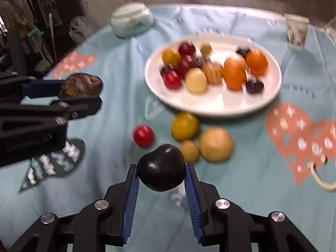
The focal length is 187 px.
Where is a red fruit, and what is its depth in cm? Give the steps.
Position in the image: (143, 135)
Opposite edges: (135, 127), (152, 145)
Apparent size = √((152 − 135)² + (145 − 127)²) = 25 px
Actual size ≈ 3.6 cm
Distance = focal length × actual size / apparent size = 187 × 3.6 / 25 = 26.9 cm
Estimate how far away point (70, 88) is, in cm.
15.5
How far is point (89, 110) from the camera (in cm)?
15.2
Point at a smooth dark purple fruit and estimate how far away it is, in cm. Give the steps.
Position in the image: (161, 171)
Opposite edges: (142, 182), (183, 157)
Apparent size = √((183 − 142)² + (182 − 157)²) = 48 px
Actual size ≈ 3.1 cm
Distance = focal length × actual size / apparent size = 187 × 3.1 / 48 = 12.1 cm
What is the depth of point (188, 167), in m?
0.116
